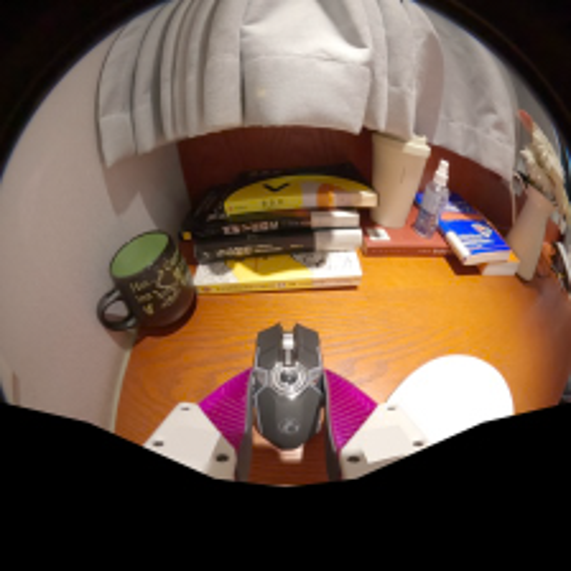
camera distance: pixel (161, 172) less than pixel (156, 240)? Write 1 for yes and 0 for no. 0
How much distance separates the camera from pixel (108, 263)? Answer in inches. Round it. 8 inches
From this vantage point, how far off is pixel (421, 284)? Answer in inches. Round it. 11 inches
